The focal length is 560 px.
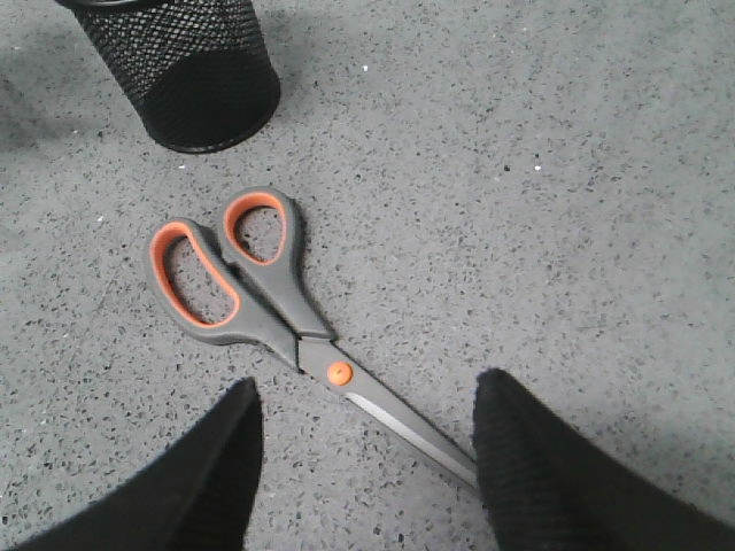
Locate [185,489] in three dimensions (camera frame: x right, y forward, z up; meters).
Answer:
(-0.024, 0.074, -0.030)

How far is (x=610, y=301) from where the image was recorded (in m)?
0.24

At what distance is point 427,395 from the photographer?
0.23 metres

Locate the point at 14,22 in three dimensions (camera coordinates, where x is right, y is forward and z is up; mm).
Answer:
(-259, 409, 175)

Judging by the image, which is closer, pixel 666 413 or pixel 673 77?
pixel 666 413

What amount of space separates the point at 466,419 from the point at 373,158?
0.14m

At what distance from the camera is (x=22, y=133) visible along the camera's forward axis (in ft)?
1.13

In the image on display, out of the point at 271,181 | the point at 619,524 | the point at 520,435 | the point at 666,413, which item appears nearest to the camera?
the point at 619,524

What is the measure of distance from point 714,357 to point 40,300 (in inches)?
12.01

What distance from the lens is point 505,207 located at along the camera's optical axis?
27.3cm

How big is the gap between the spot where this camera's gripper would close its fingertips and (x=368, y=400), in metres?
0.11

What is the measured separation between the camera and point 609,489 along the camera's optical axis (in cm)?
7.2

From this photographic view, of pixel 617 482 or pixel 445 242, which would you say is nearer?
pixel 617 482

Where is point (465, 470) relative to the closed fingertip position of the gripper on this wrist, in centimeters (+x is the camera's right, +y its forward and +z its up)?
(3.4, 9.4, -4.5)

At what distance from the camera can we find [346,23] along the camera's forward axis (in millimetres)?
362

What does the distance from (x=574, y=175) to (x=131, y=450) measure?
23.8 centimetres

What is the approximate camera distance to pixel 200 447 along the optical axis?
0.280ft

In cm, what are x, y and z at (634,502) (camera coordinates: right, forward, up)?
(3.2, 6.9, -2.9)

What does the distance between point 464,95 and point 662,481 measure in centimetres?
21.2

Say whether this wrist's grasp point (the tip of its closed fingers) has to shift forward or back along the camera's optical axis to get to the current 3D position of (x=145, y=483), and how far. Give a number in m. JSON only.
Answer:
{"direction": "back", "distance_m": 0.041}

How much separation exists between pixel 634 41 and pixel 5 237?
36.3 centimetres

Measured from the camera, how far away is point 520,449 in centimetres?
8.8

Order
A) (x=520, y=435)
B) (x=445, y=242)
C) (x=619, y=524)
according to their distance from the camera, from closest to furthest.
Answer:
(x=619, y=524) < (x=520, y=435) < (x=445, y=242)

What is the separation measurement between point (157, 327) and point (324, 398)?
89mm

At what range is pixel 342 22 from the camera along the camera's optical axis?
0.36m

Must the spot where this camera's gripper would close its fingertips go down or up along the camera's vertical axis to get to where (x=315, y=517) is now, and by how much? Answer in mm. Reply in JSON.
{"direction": "down", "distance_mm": 64}
